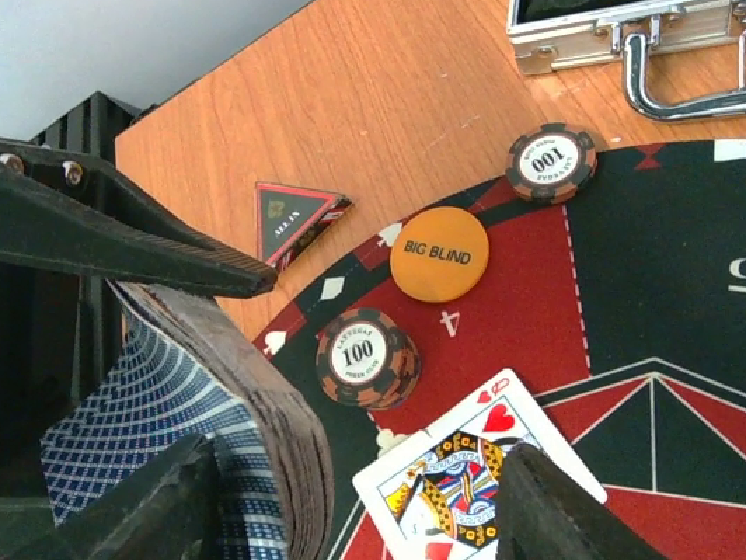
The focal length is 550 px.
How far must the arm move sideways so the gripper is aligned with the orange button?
Maybe 4 cm right.
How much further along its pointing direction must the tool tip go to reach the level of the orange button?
17 cm from the fingertips.
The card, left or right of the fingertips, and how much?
That's 3 cm right.
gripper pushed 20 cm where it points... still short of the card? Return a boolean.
False
